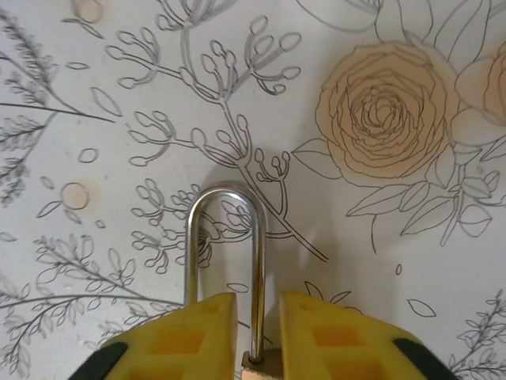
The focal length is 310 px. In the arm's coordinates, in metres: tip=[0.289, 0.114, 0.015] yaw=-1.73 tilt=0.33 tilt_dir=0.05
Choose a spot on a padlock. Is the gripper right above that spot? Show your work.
Padlock: at (262, 363)
Going straight down, the gripper lands at: (260, 301)
Gap right in the picture ≈ 0.000 m
Gap up in the picture ≈ -0.021 m
Picture right, in the arm's axes = (cos(yaw), sin(yaw)) = (cos(-1.73), sin(-1.73)) = (-0.159, -0.987)
Picture up, in the arm's axes = (-sin(yaw), cos(yaw)) = (0.987, -0.159)
Move = gap right × picture right + gap up × picture up = 0.000 × (-0.159, -0.987) + (-0.021) × (0.987, -0.159) = (-0.021, 0.003) m
Goal = tip + move = (0.289, 0.114) + (-0.021, 0.003) = (0.268, 0.117) m
Length of the move = √((-0.021)² + 0.003²) = 0.021 m
Lined up (within 0.02 m)? 0.021 ≥ 0.02, so no
